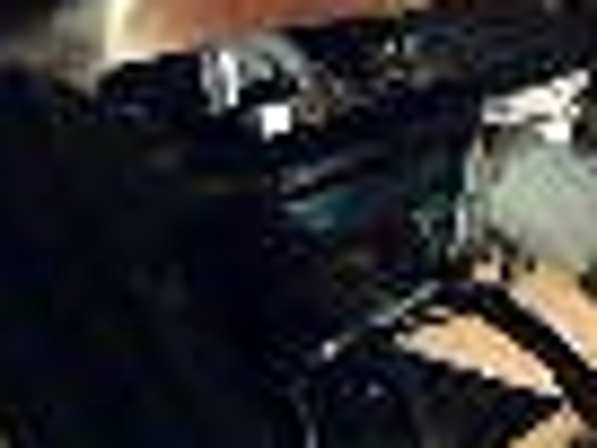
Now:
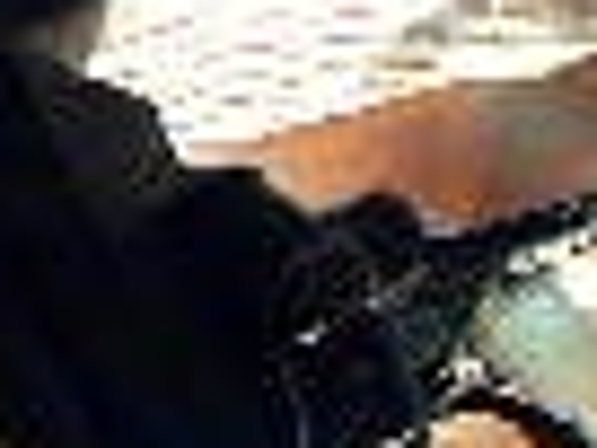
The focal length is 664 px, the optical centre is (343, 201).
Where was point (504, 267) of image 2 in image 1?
[484, 119]
